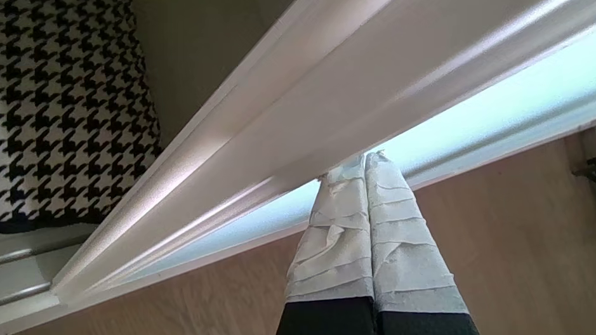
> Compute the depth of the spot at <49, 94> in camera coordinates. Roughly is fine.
about 41 cm
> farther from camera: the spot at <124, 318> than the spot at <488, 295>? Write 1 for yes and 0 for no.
0
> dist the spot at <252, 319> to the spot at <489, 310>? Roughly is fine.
about 69 cm
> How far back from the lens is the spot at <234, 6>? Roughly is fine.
about 76 cm
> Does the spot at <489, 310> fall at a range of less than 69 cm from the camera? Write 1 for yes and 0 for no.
0
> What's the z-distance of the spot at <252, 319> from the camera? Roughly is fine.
about 67 cm
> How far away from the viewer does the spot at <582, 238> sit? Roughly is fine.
about 148 cm
